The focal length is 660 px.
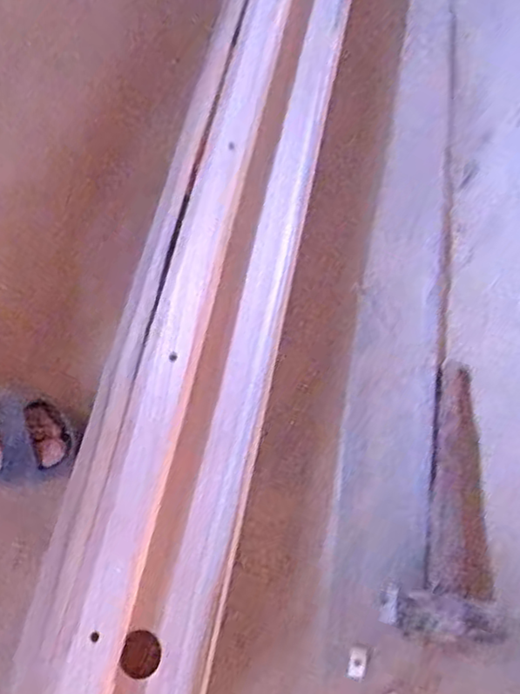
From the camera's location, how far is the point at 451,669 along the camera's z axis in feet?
2.251

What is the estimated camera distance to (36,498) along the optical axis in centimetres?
75.4

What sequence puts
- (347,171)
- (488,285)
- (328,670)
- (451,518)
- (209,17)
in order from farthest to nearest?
(347,171)
(209,17)
(488,285)
(451,518)
(328,670)

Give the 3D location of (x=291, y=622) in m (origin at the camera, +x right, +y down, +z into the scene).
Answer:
(0.034, 0.300, 0.710)

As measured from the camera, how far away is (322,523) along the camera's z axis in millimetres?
772

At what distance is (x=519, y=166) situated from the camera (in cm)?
115.3

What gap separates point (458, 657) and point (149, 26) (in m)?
1.057

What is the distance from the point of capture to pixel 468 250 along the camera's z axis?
3.238 ft

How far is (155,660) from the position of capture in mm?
622

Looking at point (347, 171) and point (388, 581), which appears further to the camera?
point (347, 171)

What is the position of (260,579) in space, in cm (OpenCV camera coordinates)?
(0.1, 25.9, 72.8)

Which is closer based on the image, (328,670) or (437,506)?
(328,670)

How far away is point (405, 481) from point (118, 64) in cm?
83.7

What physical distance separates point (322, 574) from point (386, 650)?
0.098 meters

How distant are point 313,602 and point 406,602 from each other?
9.8 centimetres

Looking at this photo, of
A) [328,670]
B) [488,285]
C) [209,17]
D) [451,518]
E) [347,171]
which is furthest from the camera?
[347,171]

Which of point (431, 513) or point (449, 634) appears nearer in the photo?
point (449, 634)

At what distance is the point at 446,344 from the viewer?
876 mm

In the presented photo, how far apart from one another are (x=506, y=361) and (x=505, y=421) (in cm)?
8.2

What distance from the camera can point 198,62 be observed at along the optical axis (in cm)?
109.8

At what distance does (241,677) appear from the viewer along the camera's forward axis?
689 mm

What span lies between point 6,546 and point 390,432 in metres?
0.480

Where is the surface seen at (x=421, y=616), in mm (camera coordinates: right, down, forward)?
(168, 281, 688)
